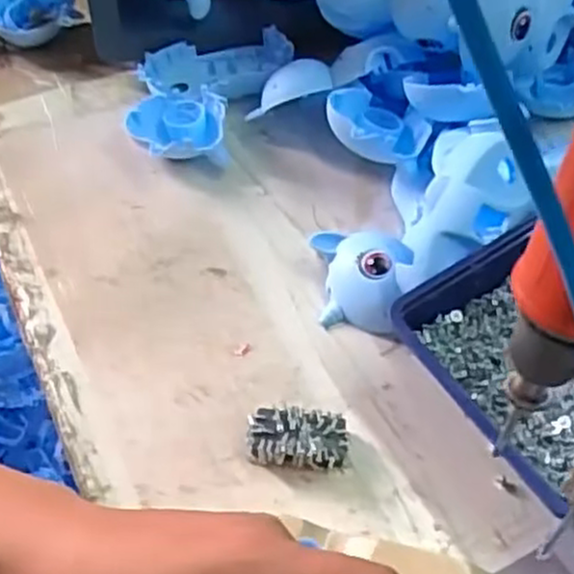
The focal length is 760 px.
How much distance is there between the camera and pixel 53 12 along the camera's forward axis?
2.131 feet

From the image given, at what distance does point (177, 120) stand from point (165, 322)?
181 mm

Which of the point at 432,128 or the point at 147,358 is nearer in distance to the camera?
the point at 147,358

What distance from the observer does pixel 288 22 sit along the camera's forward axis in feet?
2.043

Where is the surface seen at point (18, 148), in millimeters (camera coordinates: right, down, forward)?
(-208, -107, 582)

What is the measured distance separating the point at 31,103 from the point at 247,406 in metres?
0.335

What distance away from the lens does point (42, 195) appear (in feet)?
1.804

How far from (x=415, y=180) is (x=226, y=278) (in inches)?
5.71

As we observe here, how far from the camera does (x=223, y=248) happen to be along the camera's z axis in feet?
1.680

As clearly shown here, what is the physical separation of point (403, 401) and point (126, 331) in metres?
0.175

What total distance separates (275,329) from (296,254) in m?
0.060

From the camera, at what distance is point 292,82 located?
0.548 metres

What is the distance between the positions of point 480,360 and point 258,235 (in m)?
0.178

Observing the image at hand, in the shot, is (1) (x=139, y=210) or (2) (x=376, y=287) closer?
(2) (x=376, y=287)

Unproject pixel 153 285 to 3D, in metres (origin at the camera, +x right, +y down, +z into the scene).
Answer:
(-0.087, -0.001, 0.491)

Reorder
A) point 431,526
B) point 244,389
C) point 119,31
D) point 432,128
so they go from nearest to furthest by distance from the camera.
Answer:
point 431,526 → point 244,389 → point 432,128 → point 119,31

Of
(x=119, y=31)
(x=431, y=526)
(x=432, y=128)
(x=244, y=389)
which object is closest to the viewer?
(x=431, y=526)

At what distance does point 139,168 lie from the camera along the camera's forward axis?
0.566 m

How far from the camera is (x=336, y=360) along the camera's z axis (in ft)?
1.504

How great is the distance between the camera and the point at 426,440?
43.0 cm

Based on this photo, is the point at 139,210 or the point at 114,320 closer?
the point at 114,320

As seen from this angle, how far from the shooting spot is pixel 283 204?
1.793 feet

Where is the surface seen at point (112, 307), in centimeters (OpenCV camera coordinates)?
(-11.2, 1.3, 48.2)
